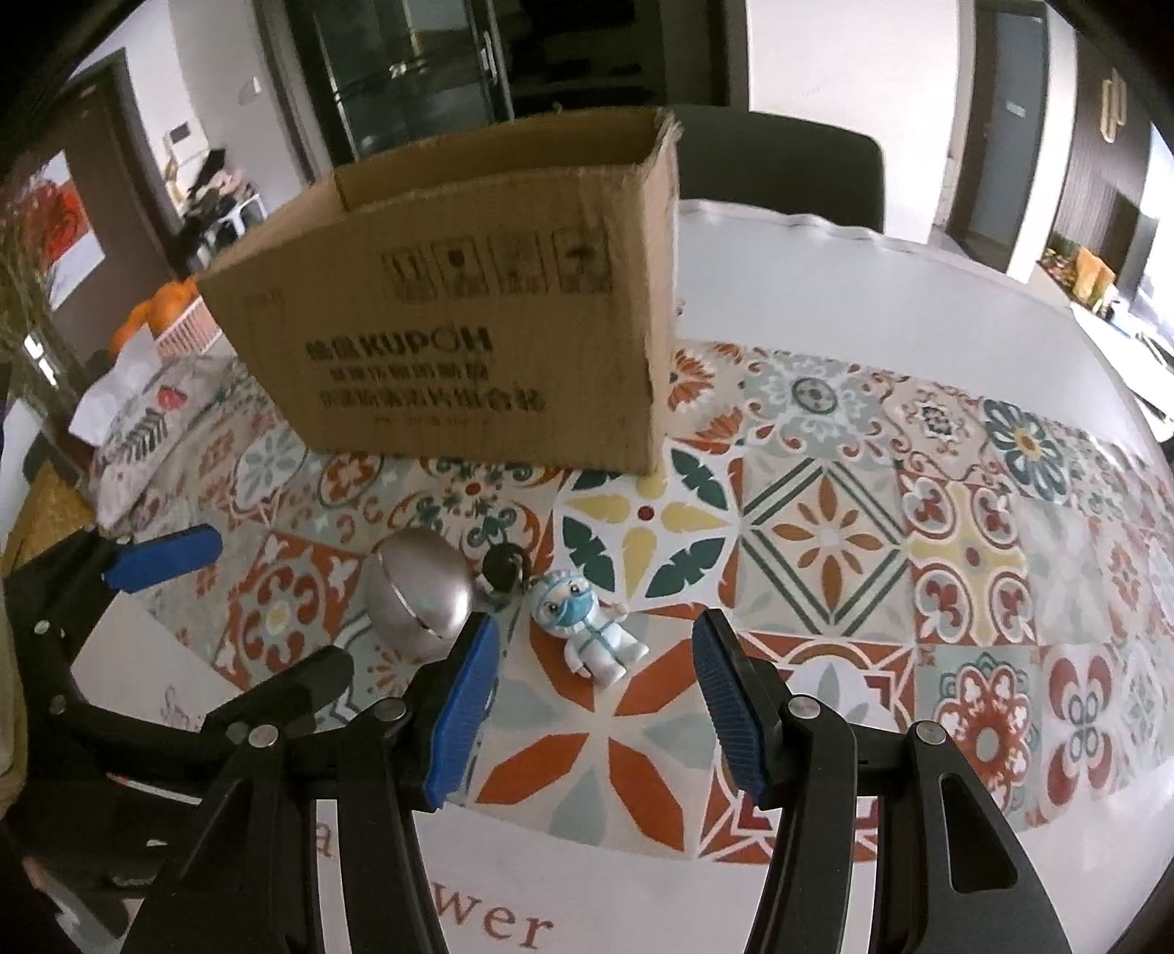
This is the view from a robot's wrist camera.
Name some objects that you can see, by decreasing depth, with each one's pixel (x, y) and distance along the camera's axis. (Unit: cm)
- black chair: [780, 164]; 48.3 cm
- small black round object: [505, 566]; 19.7 cm
- silver computer mouse: [421, 592]; 17.0 cm
- small white blue figurine: [565, 604]; 16.7 cm
- brown cardboard box: [505, 292]; 14.1 cm

